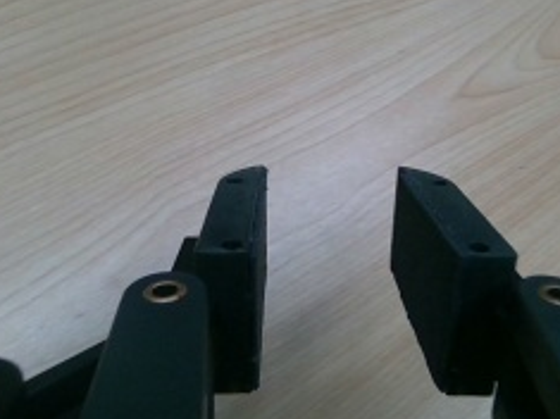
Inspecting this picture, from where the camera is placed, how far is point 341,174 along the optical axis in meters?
0.155

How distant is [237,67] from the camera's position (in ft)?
0.569

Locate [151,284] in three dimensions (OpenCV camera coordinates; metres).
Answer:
(-0.018, 0.010, 0.073)

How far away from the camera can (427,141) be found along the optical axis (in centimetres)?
16.6

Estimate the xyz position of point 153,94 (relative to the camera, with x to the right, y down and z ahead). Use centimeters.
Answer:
(-4.0, -3.7, 16.3)

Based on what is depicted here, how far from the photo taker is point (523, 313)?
6.9 centimetres

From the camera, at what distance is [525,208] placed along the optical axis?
15.6 cm

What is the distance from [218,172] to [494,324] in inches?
3.66

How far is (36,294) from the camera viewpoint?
12.6 centimetres

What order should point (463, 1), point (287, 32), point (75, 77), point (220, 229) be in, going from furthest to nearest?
point (463, 1) → point (287, 32) → point (75, 77) → point (220, 229)

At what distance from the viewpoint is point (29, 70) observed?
0.532 ft

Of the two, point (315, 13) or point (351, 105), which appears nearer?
point (351, 105)

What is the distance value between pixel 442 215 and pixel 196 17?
0.136 metres

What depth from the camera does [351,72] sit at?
17.9 centimetres

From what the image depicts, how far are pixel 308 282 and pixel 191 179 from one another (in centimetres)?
4.4

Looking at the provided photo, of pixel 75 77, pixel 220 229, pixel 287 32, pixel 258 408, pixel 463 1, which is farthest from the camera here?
pixel 463 1

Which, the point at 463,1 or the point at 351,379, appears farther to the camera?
the point at 463,1

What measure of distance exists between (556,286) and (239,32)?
0.473 ft

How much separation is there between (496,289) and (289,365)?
0.063 metres

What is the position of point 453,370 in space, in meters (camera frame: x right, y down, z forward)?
(0.026, 0.024, 0.079)

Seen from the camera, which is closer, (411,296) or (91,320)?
(411,296)

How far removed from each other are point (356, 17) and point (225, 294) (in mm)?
152

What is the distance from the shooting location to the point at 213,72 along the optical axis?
0.562ft
